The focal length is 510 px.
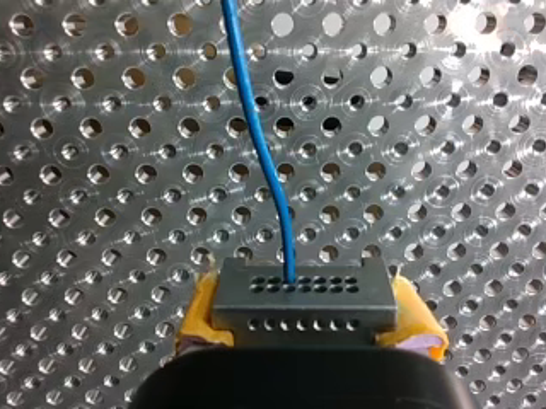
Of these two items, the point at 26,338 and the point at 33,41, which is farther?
the point at 26,338

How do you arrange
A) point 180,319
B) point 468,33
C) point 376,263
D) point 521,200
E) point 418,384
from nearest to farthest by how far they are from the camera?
point 418,384, point 376,263, point 468,33, point 521,200, point 180,319

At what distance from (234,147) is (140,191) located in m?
0.046

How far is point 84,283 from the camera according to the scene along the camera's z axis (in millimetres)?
245

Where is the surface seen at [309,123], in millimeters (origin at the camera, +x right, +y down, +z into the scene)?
(16, -34, 217)

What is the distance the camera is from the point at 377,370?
3.03 inches

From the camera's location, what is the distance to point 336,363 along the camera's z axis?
0.079 meters

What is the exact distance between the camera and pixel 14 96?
21.4 cm

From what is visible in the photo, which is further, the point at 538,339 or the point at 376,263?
the point at 538,339

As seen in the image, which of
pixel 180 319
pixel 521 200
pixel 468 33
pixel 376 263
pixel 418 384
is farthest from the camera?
pixel 180 319

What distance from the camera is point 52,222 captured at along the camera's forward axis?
0.234 metres

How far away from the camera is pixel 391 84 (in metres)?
0.211

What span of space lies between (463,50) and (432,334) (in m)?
0.138

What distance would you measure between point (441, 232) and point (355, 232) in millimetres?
40

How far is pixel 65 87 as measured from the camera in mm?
213

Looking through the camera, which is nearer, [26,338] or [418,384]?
[418,384]

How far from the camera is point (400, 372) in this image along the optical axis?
0.077 m

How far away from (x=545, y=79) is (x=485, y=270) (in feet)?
0.294

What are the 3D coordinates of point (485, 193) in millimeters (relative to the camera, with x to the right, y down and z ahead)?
(96, -5, 229)

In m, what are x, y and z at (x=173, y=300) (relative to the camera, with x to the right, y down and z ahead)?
(-0.048, 0.046, 0.248)

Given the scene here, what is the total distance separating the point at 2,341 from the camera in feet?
0.842

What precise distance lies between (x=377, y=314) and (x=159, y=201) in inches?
5.57

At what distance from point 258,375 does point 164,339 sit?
0.191m
